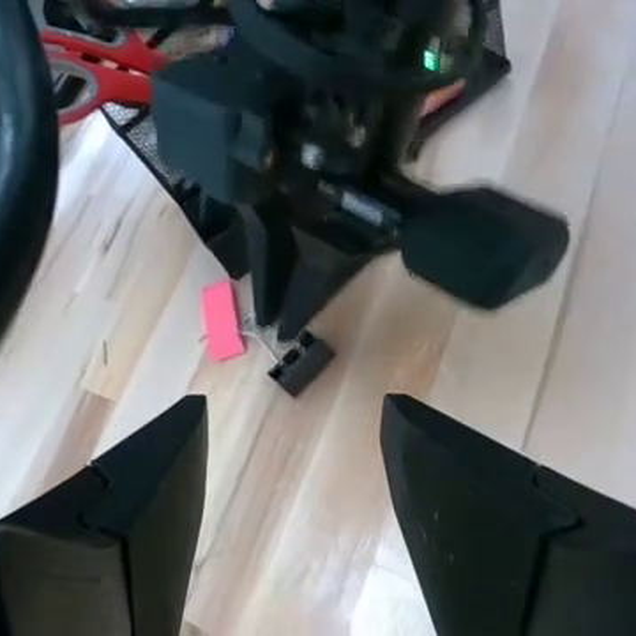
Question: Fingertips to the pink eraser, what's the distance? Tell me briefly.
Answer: The gap from the gripper tips to the pink eraser is around 23.9 centimeters.

